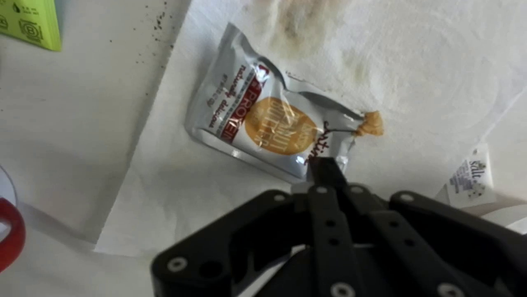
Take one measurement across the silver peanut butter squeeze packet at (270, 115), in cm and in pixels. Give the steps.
Real size ≈ 9.9 cm
Endpoints: (205, 76), (347, 162)
Apparent size = √((347 - 205)² + (162 - 76)²) = 166 px
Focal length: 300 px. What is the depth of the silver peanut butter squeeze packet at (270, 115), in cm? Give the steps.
Distance from the camera = focal length · real size / apparent size = 300 · 9.9 / 166 = 17.9 cm
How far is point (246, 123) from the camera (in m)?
0.179
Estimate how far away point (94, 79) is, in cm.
19.0
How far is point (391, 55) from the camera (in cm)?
16.9
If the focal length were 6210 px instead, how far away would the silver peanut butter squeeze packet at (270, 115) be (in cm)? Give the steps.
Distance from the camera = focal length · real size / apparent size = 6210 · 9.9 / 166 = 370.4 cm
